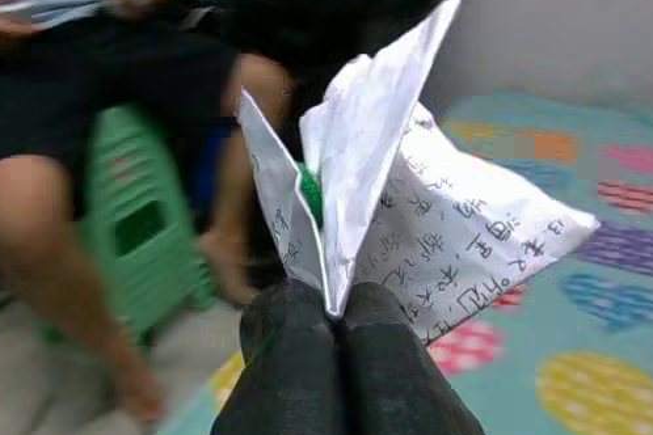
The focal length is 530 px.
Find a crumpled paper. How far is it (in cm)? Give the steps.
Location: (401, 220)
Endpoints: (335, 77), (481, 309)
Apparent size = √((481 - 335)² + (309 - 77)²) = 274 px
Real size ≈ 5.8 cm
Depth = focal length × real size / apparent size = 530 × 5.8 / 274 = 11.2 cm
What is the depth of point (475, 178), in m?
0.107
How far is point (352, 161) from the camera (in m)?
0.096
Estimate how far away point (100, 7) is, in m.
0.956
